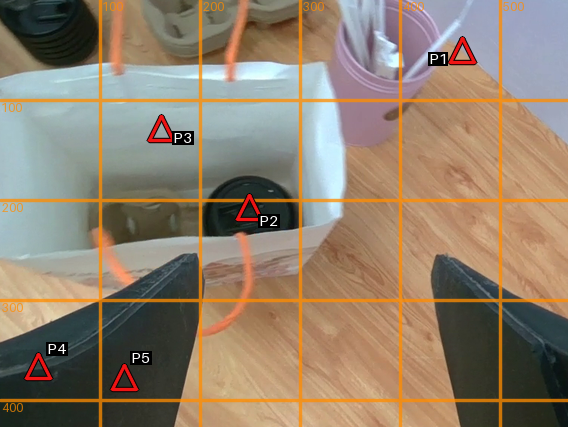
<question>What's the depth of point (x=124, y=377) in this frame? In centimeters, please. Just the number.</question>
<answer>9.5</answer>
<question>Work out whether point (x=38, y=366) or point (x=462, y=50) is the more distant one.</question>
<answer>point (x=462, y=50)</answer>
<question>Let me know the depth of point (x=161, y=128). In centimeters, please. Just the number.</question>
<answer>40.1</answer>
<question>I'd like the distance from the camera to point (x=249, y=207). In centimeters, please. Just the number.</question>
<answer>43.1</answer>
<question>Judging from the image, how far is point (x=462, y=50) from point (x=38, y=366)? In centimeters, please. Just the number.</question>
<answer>70.3</answer>
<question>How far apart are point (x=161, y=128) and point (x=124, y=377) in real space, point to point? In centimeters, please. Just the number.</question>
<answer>32.9</answer>
